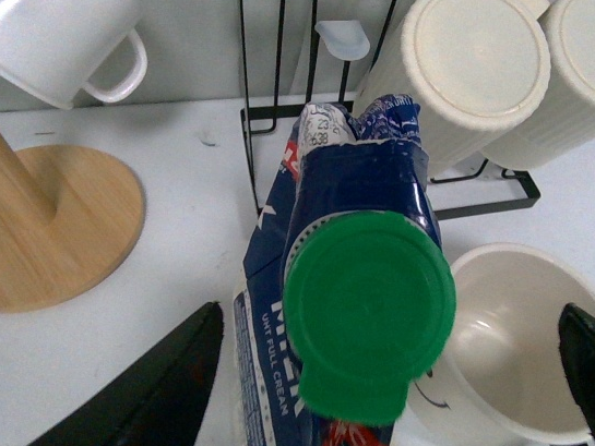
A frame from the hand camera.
Q1. Using a heat-style depth colormap where near is light and far is dark, would the green cap near (x=368, y=298) or the small white mug near (x=467, y=52) be the darker patch? Answer the small white mug near (x=467, y=52) or the green cap near (x=368, y=298).
A1. the small white mug

Q2. Treated as a south-up map, would the small white mug near (x=467, y=52) lie to the south of the green cap near (x=368, y=298)?
A2. yes

Q3. Cutting the photo along a vertical line between the green cap near (x=368, y=298) and the small white mug near (x=467, y=52), which half, right or left, would the small white mug near (x=467, y=52) end up in?
A3. right

Q4. If the true camera distance of the green cap near (x=368, y=298) were mistakenly recorded as the distance of the small white mug near (x=467, y=52), would the recorded value for the small white mug near (x=467, y=52) be too high or too low?
A4. too low

Q5. If I flick the small white mug near (x=467, y=52) sideways toward whichever left-or-right border of the image is closest, does it go left or right?
A5. right

